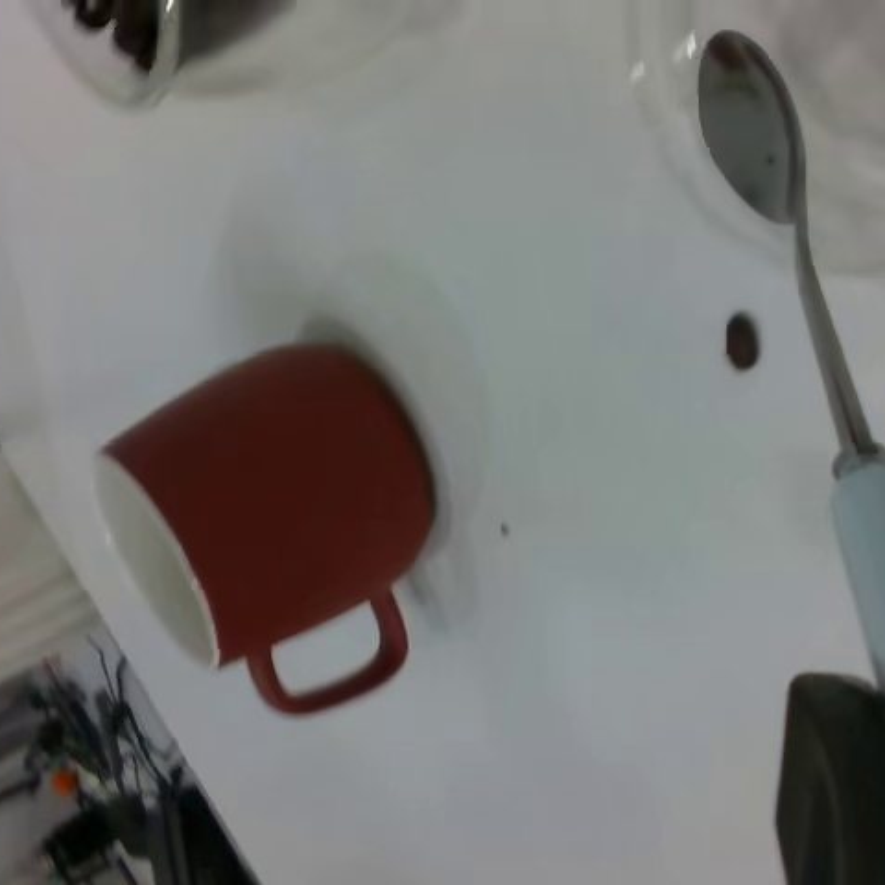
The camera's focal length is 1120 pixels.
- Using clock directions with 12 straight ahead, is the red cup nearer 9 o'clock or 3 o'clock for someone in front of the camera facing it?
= 3 o'clock
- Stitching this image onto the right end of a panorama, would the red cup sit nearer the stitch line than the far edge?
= yes
